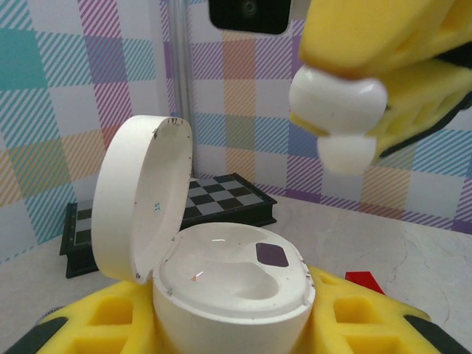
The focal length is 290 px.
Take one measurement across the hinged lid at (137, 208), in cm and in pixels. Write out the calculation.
True size ≈ 3.7 cm
Endpoints: (124, 279), (156, 117)
Size in pixels = √((156 − 124)² + (279 − 117)²) = 165 px
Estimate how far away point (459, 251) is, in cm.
44.7
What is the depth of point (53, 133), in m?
0.516
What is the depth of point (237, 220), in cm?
51.5
